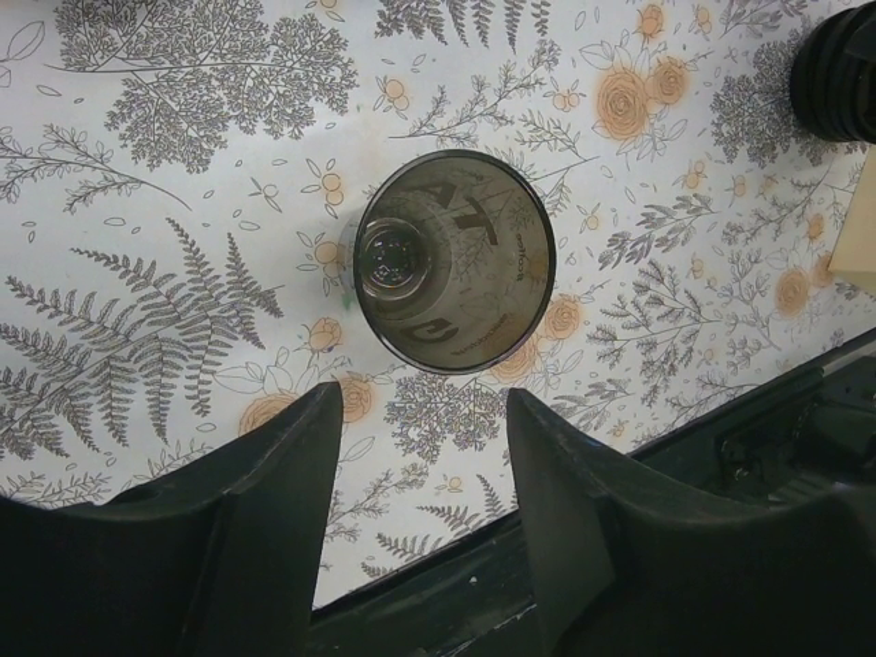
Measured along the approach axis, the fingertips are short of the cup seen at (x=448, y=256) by 14.0 cm.
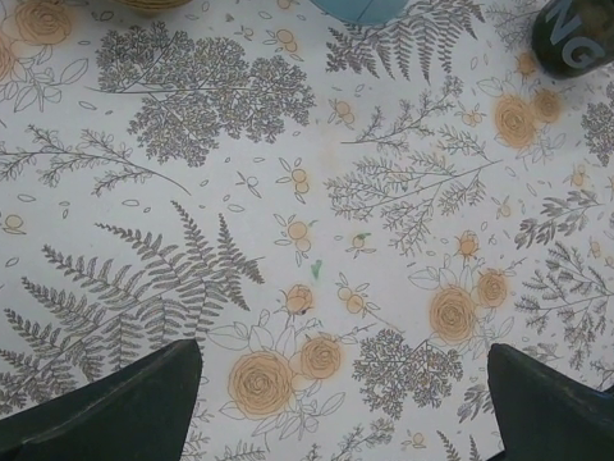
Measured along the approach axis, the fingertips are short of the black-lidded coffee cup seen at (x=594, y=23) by 30.2 cm.
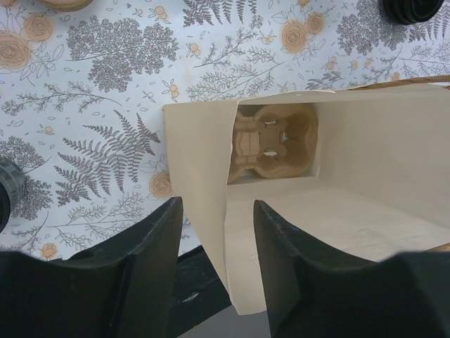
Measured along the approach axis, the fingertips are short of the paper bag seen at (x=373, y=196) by 10.4 cm.
